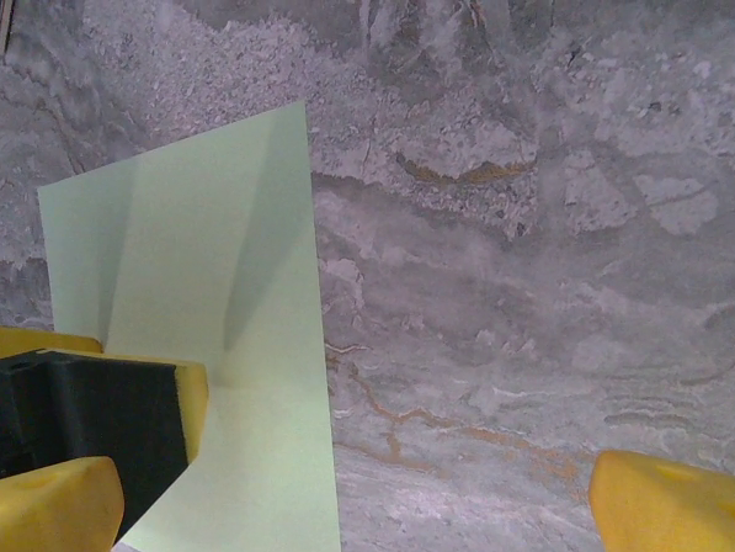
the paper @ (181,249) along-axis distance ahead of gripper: 124 mm
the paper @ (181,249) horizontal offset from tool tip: 73 mm left
